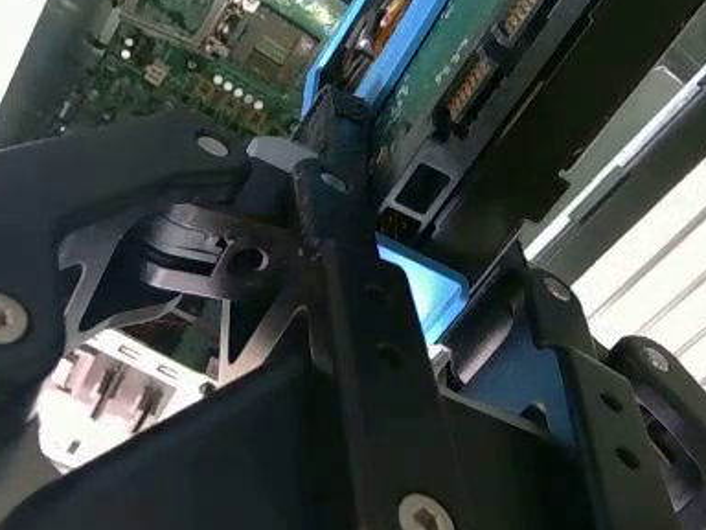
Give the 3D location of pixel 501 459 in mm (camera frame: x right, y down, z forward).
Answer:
(17, 22, 86)

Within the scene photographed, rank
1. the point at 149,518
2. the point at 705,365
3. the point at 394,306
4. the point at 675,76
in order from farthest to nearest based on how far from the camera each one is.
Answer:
the point at 705,365, the point at 675,76, the point at 394,306, the point at 149,518

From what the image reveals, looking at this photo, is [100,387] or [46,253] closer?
[46,253]

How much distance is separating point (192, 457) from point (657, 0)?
0.09 metres

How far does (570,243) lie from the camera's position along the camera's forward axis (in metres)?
0.32

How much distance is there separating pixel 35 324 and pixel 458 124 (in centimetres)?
7.3

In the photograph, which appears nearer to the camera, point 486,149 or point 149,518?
point 149,518

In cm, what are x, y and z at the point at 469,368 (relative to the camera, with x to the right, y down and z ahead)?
(2.0, 1.8, 12.8)

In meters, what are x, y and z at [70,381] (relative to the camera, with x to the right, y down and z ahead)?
(-0.235, 0.097, 0.617)

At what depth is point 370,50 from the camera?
0.554 ft

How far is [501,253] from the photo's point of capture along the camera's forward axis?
131 mm

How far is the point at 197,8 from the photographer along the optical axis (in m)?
0.42

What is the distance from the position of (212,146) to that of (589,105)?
59 millimetres

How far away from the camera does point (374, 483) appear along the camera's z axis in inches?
2.63

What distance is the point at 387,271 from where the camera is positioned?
0.10 meters

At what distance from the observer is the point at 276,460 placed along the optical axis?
74mm

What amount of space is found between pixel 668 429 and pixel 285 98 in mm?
380

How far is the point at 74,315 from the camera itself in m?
0.09

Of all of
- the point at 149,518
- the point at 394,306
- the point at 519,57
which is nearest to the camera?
the point at 149,518

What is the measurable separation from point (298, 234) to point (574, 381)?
43 millimetres

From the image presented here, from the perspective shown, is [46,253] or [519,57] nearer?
[46,253]

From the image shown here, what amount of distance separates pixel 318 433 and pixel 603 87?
2.81 inches

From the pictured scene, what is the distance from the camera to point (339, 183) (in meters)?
0.12
